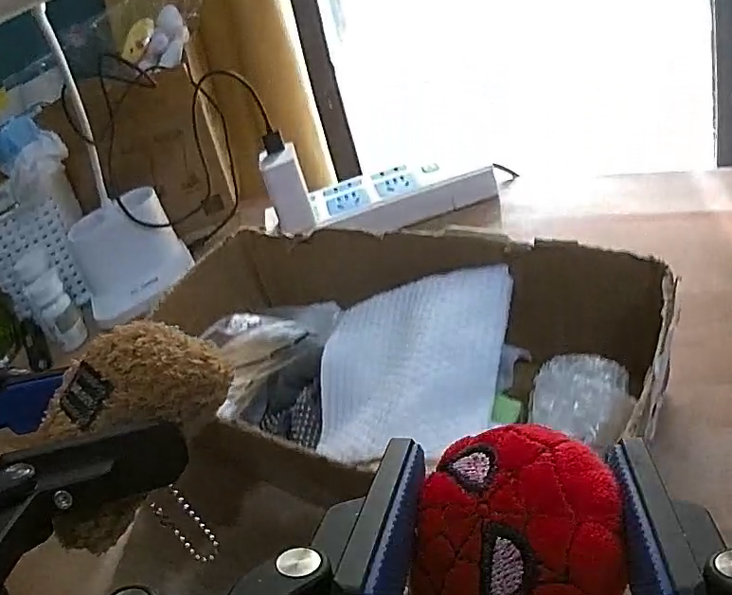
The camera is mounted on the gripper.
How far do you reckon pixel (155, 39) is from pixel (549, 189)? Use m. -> 0.387 m.
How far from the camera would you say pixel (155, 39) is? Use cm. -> 49.0 cm.
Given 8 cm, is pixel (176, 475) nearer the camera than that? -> No.
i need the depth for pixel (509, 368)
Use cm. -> 27.3 cm.
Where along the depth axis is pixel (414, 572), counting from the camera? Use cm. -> 10.3 cm.
